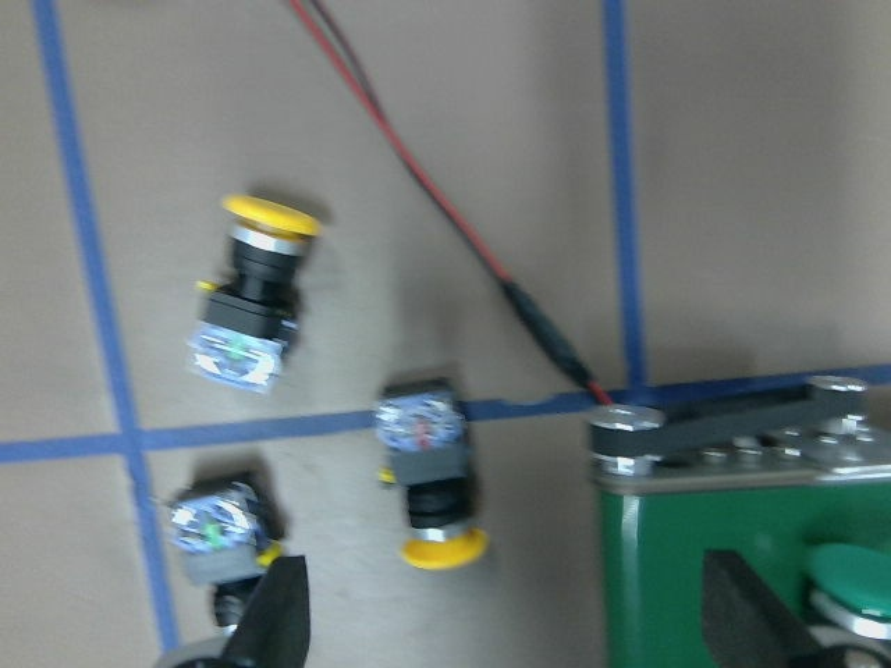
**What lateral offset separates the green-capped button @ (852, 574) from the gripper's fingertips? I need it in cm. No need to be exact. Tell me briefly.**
The lateral offset of the green-capped button @ (852, 574) from the gripper fingertips is 14 cm right.

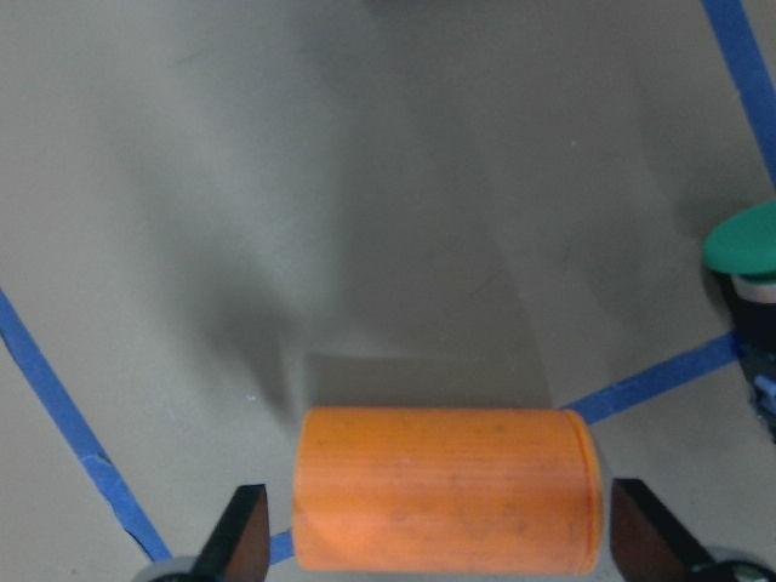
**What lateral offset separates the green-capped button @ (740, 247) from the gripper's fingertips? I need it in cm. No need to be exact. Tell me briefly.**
The lateral offset of the green-capped button @ (740, 247) from the gripper fingertips is 8 cm right.

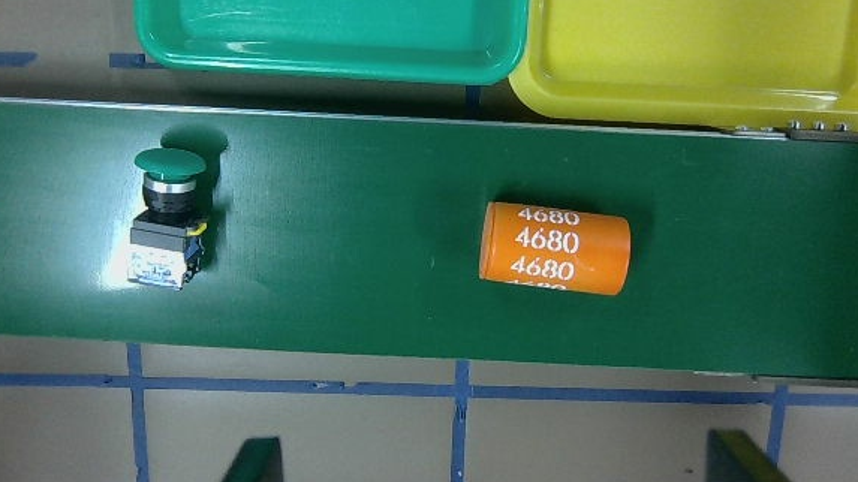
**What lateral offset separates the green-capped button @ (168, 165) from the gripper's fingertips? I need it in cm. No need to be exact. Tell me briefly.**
The lateral offset of the green-capped button @ (168, 165) from the gripper fingertips is 17 cm left.

